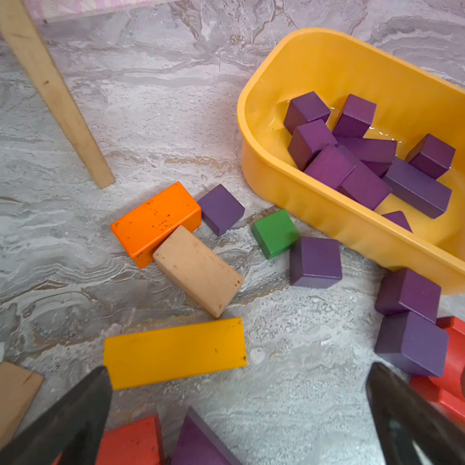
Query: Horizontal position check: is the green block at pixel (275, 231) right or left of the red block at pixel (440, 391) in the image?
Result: left
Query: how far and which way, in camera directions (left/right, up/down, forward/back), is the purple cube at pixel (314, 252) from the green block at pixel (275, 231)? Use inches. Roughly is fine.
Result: right by 1; down by 1; back by 1
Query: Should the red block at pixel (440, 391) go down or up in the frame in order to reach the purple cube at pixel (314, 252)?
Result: up
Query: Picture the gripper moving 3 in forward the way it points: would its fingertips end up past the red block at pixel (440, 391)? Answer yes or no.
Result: yes
